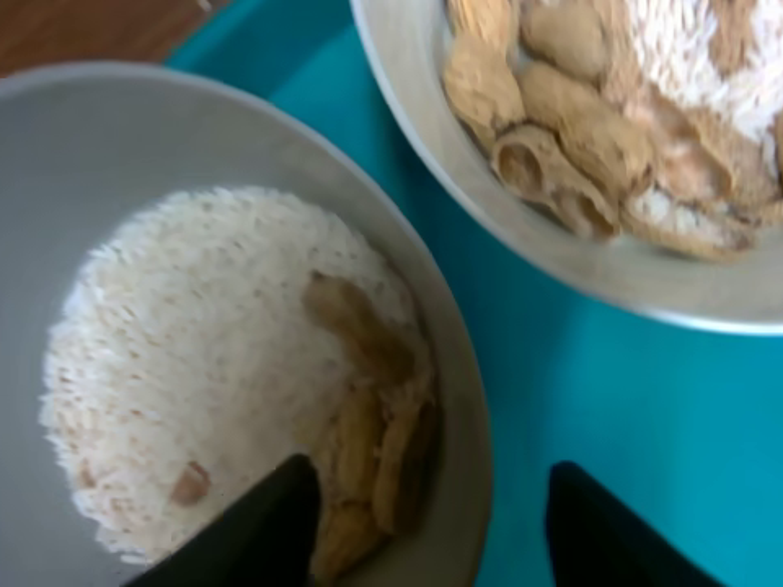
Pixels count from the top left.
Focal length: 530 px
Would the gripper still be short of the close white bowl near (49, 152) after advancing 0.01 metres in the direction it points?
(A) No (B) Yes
B
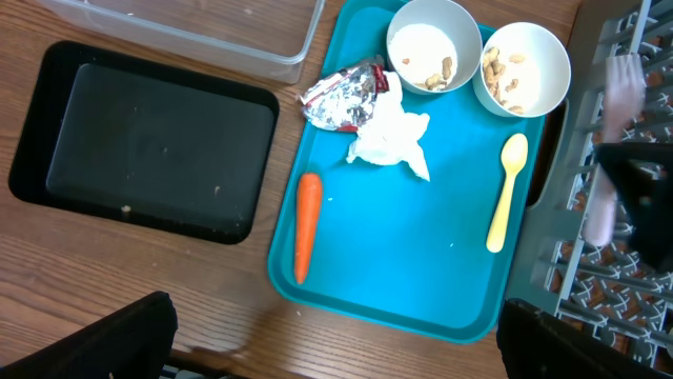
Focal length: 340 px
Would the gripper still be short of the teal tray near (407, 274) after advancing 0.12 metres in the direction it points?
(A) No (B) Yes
B
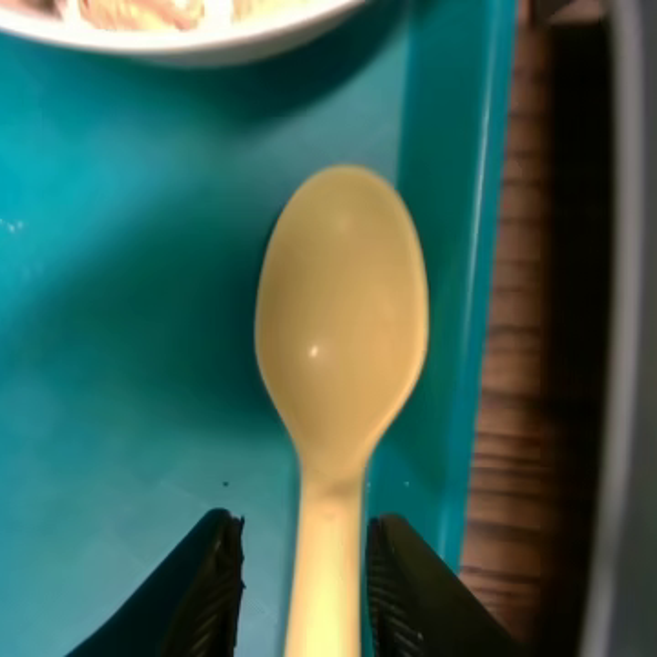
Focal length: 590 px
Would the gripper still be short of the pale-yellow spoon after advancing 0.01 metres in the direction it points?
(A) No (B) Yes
B
